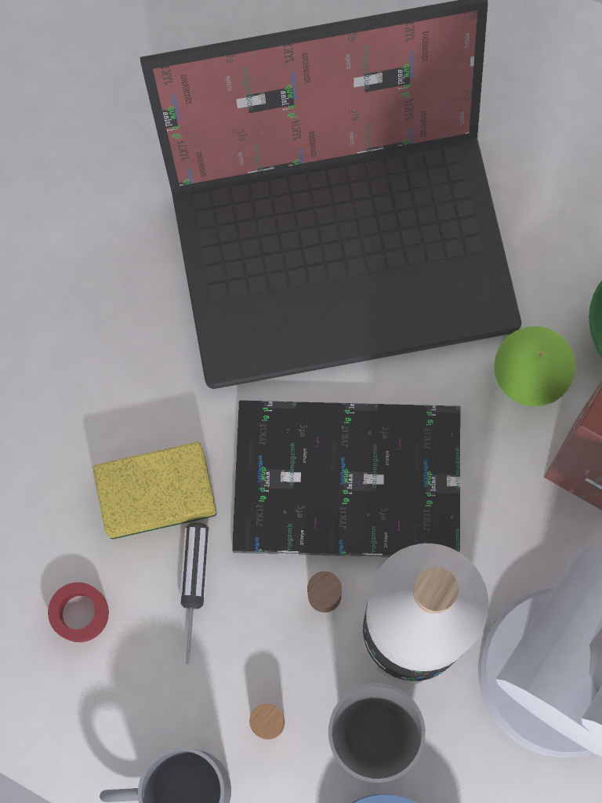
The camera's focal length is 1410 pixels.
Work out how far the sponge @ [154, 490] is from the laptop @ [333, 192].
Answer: The distance of the sponge @ [154, 490] from the laptop @ [333, 192] is about 0.34 m.
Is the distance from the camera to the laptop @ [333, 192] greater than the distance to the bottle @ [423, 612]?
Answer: yep
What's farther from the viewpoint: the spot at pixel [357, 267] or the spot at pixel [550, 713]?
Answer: Out of the spot at pixel [357, 267] and the spot at pixel [550, 713], the one further from the camera is the spot at pixel [357, 267].
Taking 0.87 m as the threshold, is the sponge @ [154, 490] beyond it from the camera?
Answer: yep
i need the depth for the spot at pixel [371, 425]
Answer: Measured from the camera, the spot at pixel [371, 425] is 1.29 m away.
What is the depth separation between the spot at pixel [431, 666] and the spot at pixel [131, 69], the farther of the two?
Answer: Relative to the spot at pixel [431, 666], the spot at pixel [131, 69] is further back by 0.36 m.
